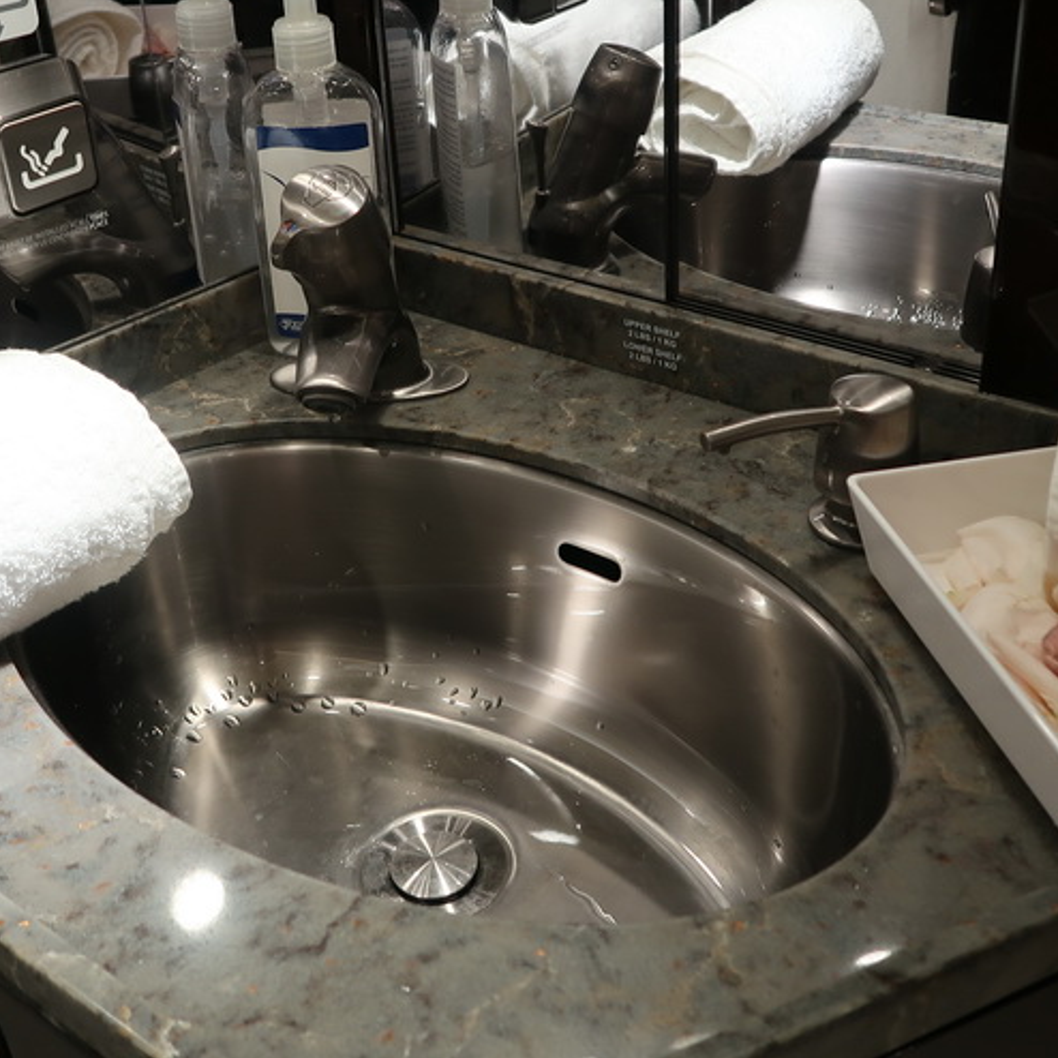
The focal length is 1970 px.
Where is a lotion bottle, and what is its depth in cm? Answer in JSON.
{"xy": [305, 129], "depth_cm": 86.6}
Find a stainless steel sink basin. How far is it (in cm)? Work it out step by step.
Position in the image: (472, 692)
Edges: (35, 628), (889, 769)
Size in pixels = √((889 - 35)² + (769 - 628)²) = 866 px
Physical size ≈ 36.5 cm
Depth = focal length × physical size / size in pixels = 1970 × 36.5 / 866 = 83.0 cm
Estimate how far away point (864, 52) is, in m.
0.803
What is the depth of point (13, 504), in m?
0.722
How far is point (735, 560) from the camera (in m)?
0.779
